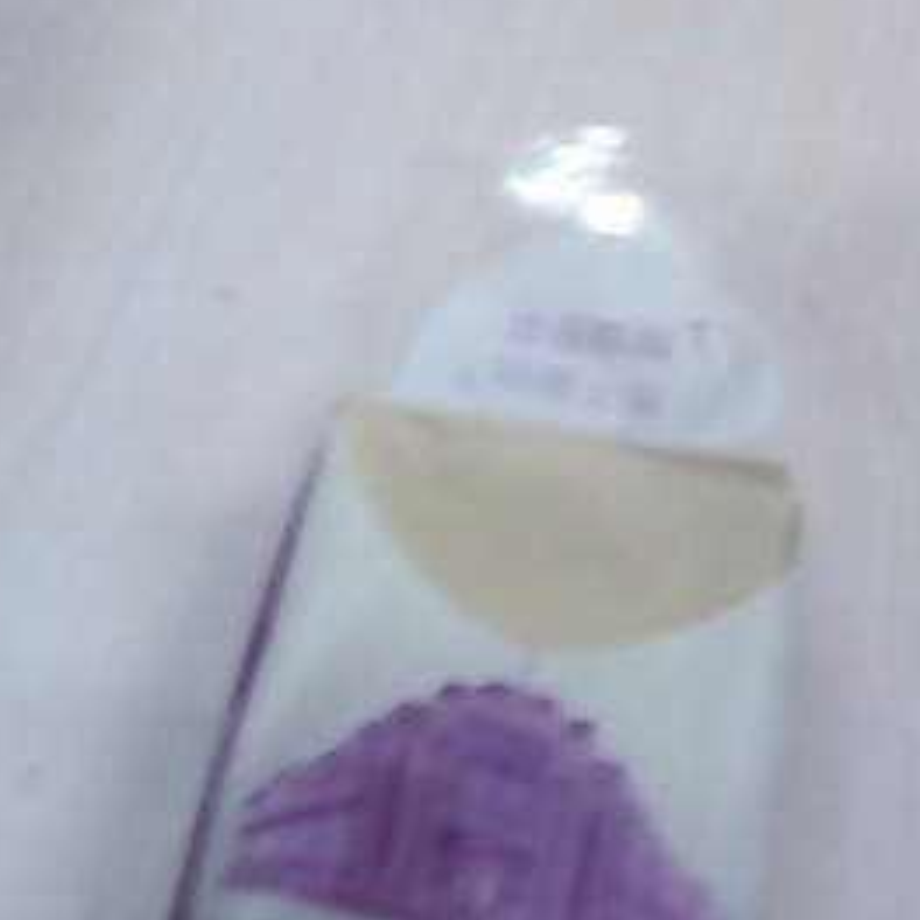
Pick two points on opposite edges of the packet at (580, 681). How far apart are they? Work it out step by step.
Physical span ≈ 5.2 cm
Edge pixels: (268, 601), (779, 732)
Span in the image = sqrt((779 - 268)^2 + (732 - 601)^2) = 528 px
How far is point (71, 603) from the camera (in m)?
0.191
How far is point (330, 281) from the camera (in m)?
0.221
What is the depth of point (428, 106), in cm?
24.1
